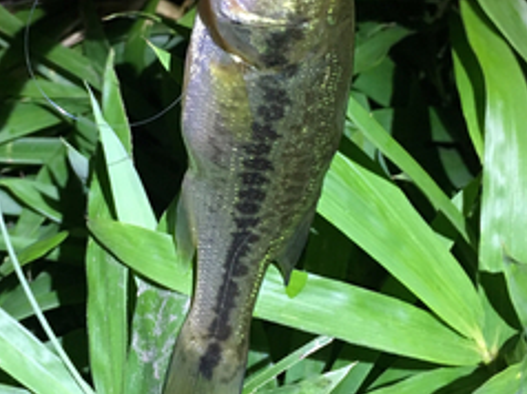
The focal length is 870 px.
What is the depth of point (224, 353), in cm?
16.0
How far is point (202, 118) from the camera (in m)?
0.152
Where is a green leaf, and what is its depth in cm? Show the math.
Position in the image: (306, 302)
Edges: (89, 226), (479, 355)
Apparent span = √((479 - 89)² + (355 - 226)²) = 411 px
Physical span ≈ 7.9 cm
Distance = focal length · physical span / apparent span = 870 · 7.9 / 411 = 16.7 cm
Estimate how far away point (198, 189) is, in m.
0.157
